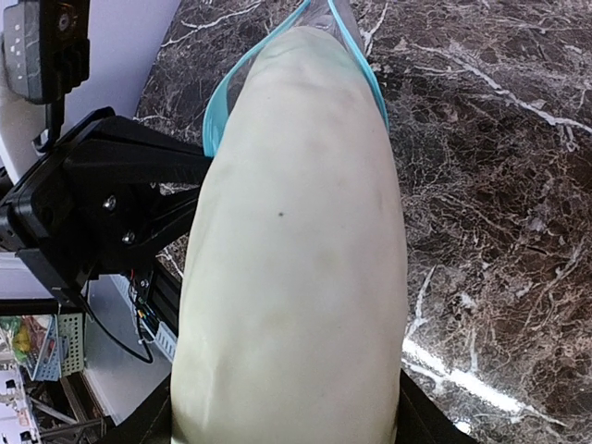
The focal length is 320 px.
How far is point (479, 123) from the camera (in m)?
0.215
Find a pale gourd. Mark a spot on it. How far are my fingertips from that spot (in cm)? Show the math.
Where the fingertips would meet: pixel (288, 383), depth ≈ 9.4 cm
Pale gourd: pixel (294, 300), depth ≈ 6.9 cm
Ahead = object depth - fingertip depth = 6.9 - 9.4 = -2.5 cm
Right of the fingertips ≈ 0.1 cm
Down from the fingertips ≈ -3.5 cm
Total distance = √(ahead² + right² + down²) = √((-2.5)² + 0.1² + (-3.5)²) = 4.3 cm
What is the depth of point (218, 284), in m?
0.072
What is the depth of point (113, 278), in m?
0.578
